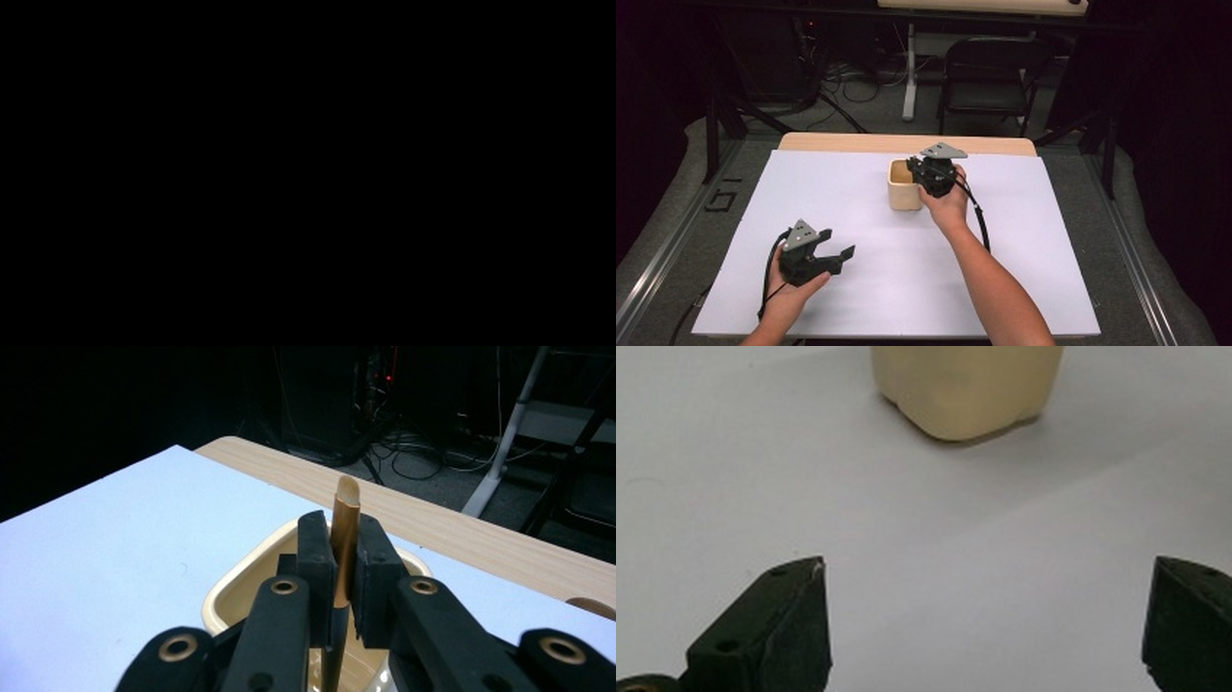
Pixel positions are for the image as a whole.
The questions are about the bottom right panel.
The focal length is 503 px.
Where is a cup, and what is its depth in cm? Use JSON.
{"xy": [969, 374], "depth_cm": 23.3}
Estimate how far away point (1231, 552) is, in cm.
23.7
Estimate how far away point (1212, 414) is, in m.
0.316
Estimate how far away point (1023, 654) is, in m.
0.190
